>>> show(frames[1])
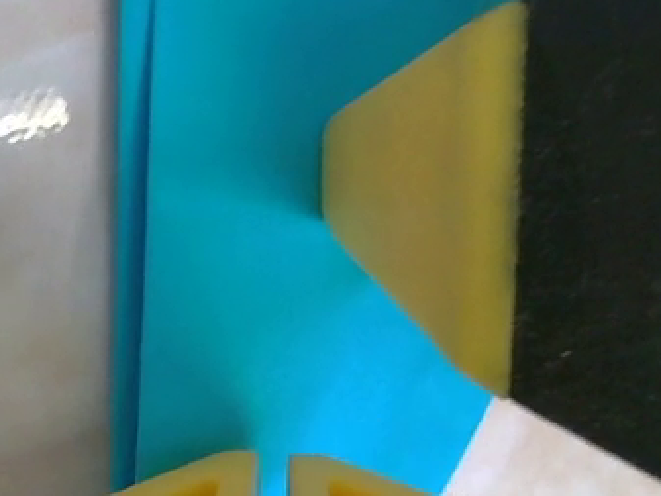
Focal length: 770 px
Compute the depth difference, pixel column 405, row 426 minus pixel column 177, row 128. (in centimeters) The depth of pixel column 405, row 426 exceeds that of pixel column 177, row 128 by 3 centimeters.
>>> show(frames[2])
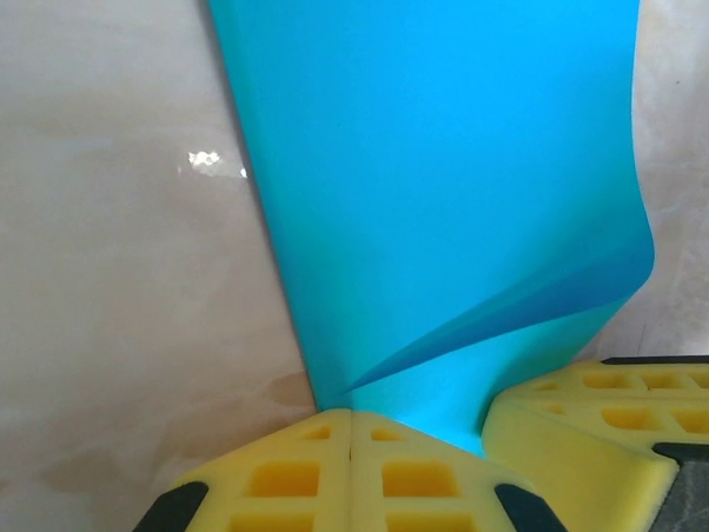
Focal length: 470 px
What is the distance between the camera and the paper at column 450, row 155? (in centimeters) Looking through the camera, the paper at column 450, row 155 is about 9 centimeters away.
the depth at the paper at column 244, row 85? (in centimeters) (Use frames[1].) The paper at column 244, row 85 sits 10 centimeters from the camera.
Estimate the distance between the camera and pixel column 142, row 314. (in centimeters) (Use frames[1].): Pixel column 142, row 314 appears at a camera distance of 10 centimeters.
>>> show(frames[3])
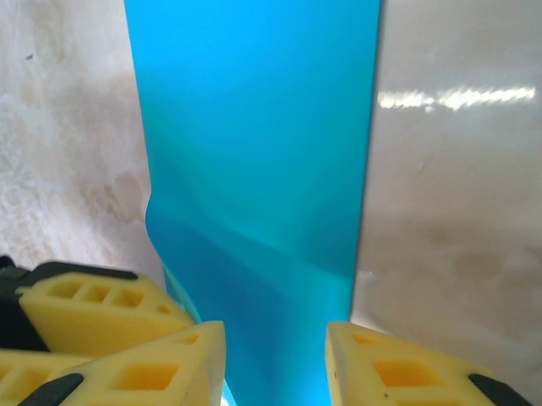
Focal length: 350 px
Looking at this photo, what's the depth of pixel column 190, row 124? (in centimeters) The scene depth at pixel column 190, row 124 is 12 centimeters.
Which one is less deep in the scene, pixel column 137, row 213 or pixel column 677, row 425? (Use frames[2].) Between pixel column 137, row 213 and pixel column 677, row 425, the one closer to the camera is pixel column 137, row 213.
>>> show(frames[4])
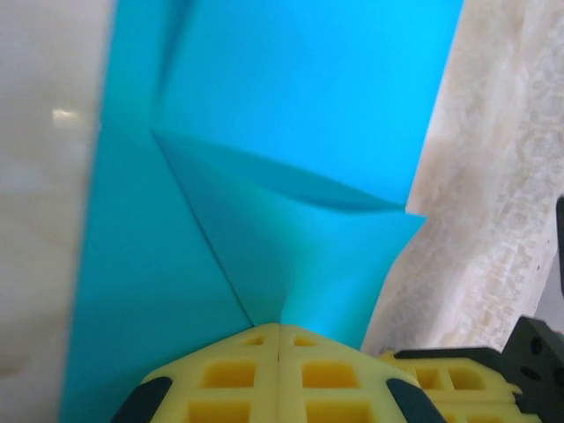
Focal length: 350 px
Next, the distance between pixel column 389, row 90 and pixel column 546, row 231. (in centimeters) Pixel column 389, row 90 and pixel column 546, row 231 are 35 centimeters apart.
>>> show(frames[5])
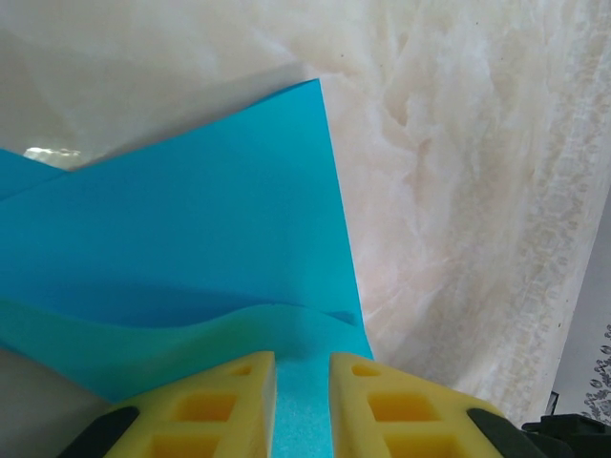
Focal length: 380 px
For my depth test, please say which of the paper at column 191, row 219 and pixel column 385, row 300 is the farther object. Between pixel column 385, row 300 and the paper at column 191, row 219, the one that lies farther from the camera is pixel column 385, row 300.
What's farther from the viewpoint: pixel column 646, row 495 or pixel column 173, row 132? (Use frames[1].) Ranking pixel column 646, row 495 and pixel column 173, row 132 by depth, the farther comes out as pixel column 646, row 495.
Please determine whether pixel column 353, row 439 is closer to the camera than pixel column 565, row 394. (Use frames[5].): Yes
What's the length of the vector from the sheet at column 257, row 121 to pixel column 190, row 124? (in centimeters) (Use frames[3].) The sheet at column 257, row 121 and pixel column 190, row 124 sit about 3 centimeters from each other.
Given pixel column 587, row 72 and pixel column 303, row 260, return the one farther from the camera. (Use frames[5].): Checking pixel column 587, row 72 against pixel column 303, row 260, the farther from the camera turns out to be pixel column 587, row 72.
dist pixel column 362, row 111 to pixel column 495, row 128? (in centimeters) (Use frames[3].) The actual distance between pixel column 362, row 111 and pixel column 495, row 128 is close to 3 centimeters.
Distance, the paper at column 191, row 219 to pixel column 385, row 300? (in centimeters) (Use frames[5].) The real-world distance between the paper at column 191, row 219 and pixel column 385, row 300 is approximately 8 centimeters.
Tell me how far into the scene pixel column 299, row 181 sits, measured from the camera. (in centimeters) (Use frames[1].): The camera sees pixel column 299, row 181 at a depth of 11 centimeters.
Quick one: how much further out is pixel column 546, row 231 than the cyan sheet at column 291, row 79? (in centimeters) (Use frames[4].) With the cyan sheet at column 291, row 79 set to zero depth, pixel column 546, row 231 sits at 28 centimeters.
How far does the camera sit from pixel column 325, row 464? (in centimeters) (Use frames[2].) Pixel column 325, row 464 lies at roughly 7 centimeters from the camera.
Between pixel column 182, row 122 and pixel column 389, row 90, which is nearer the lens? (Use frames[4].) Comparing how far pixel column 389, row 90 and pixel column 182, row 122 are from the camera, the nearer is pixel column 182, row 122.
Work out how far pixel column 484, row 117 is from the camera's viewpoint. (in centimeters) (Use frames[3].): Relative to the camera, pixel column 484, row 117 sits at a depth of 7 centimeters.
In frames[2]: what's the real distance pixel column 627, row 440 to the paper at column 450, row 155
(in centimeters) In the real scene, pixel column 627, row 440 and the paper at column 450, row 155 are separated by 6 centimeters, point to point.
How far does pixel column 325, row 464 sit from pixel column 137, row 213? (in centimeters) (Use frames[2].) Straight-line distance, pixel column 137, row 213 to pixel column 325, row 464: 5 centimeters.
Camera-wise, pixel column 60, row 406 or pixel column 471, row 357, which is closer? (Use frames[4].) Depth-wise, of pixel column 60, row 406 and pixel column 471, row 357, the nearer is pixel column 60, row 406.
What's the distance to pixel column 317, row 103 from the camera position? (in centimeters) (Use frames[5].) The camera sees pixel column 317, row 103 at a depth of 9 centimeters.
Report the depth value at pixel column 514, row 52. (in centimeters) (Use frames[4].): The scene depth at pixel column 514, row 52 is 16 centimeters.
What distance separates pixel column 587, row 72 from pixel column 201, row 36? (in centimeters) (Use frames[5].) The direct distance between pixel column 587, row 72 and pixel column 201, row 36 works out to 31 centimeters.
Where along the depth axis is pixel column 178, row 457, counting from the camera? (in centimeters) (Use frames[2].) The scene depth at pixel column 178, row 457 is 8 centimeters.
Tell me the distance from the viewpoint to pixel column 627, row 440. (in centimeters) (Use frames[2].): From the lens, pixel column 627, row 440 is about 8 centimeters away.
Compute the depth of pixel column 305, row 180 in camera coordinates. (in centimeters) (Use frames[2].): The scene depth at pixel column 305, row 180 is 8 centimeters.
